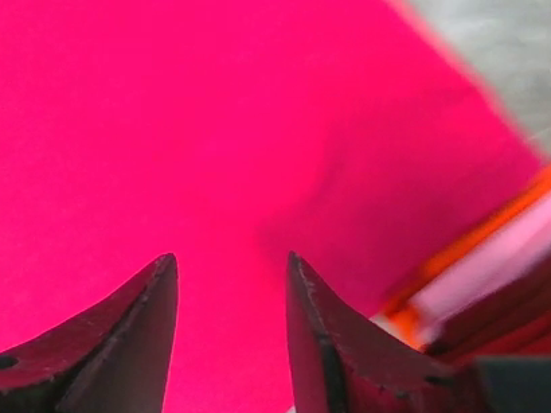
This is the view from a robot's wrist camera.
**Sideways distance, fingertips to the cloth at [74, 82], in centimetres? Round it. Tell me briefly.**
Laterally, the cloth at [74, 82] lies away from the gripper tips by 6cm to the left.

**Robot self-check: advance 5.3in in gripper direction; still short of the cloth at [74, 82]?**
No.

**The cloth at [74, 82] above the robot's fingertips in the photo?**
Yes.

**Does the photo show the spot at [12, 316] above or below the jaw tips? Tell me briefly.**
In the photo, the spot at [12, 316] is below the jaw tips.

